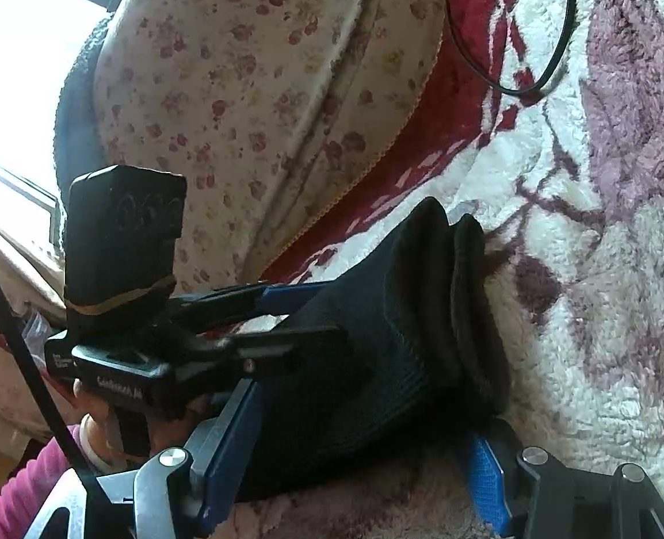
Which would the camera see as farther away: the floral cushion seen at (252, 60) or the pants seen at (391, 343)? Answer: Between the pants seen at (391, 343) and the floral cushion seen at (252, 60), the one that lies farther from the camera is the floral cushion.
Give the depth of the spot at (144, 129) relative to the camera. Answer: The distance between the lens and the spot at (144, 129) is 0.510 m.
what depth is the spot at (250, 245) at Answer: The distance from the camera to the spot at (250, 245) is 0.480 m.
Let me check the distance from the pants seen at (391, 343) to the floral cushion seen at (252, 60). Answer: The Euclidean distance from the pants seen at (391, 343) to the floral cushion seen at (252, 60) measures 0.436 m.
Say the depth of the spot at (576, 153). Answer: The camera sees the spot at (576, 153) at a depth of 0.123 m.
